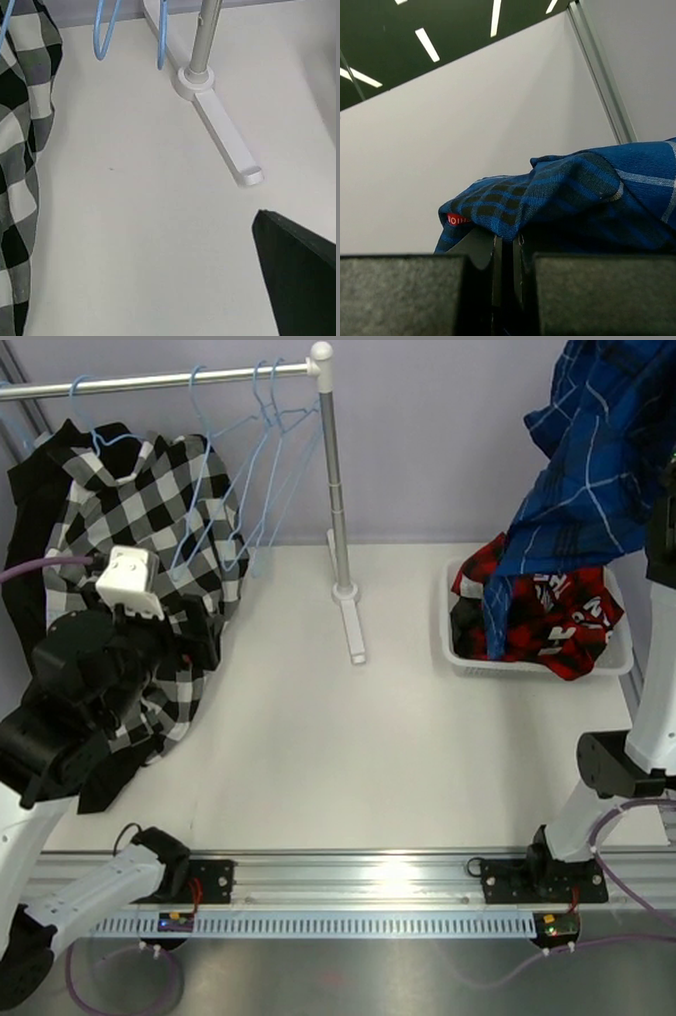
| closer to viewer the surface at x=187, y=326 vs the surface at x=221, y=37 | the surface at x=187, y=326 |
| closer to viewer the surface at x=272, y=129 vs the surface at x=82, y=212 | the surface at x=82, y=212 |
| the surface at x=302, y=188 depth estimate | 62.1cm |
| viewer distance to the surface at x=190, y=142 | 63.5cm |
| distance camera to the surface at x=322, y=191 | 62.3cm |
